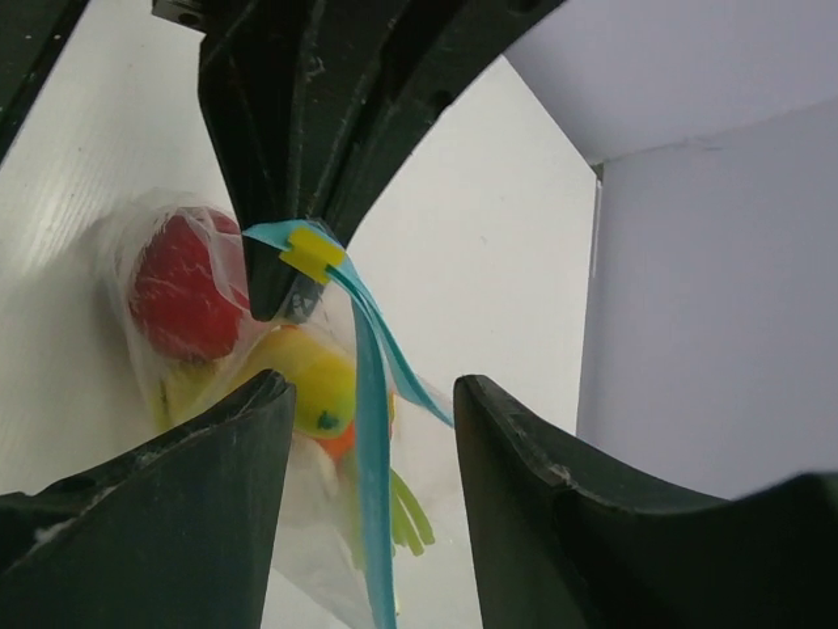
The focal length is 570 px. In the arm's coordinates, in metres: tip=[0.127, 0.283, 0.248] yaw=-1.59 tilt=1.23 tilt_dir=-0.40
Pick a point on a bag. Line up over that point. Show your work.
Bag: at (203, 372)
Where the gripper would land: (372, 381)
Error right in the image ≈ 0.010 m (measured in the arm's xy plane; from this camera angle, the point appears left of the landing spot)
Error up in the image ≈ 0.008 m
Image right, in the arm's axes = (cos(yaw), sin(yaw)) = (cos(-1.59), sin(-1.59)) = (-0.019, -1.000)
Image up, in the arm's axes = (-sin(yaw), cos(yaw)) = (1.000, -0.019)
Move = error right * image right + error up * image up = 0.010 * (-0.019, -1.000) + 0.008 * (1.000, -0.019) = (0.008, -0.010) m
Goal = tip + move = (0.127, 0.283) + (0.008, -0.010) = (0.135, 0.273) m
Distance to move = sqrt(0.008^2 + (-0.010)^2) = 0.013 m
Lined up before moving (within 0.02 m)? 0.013 < 0.02, so yes
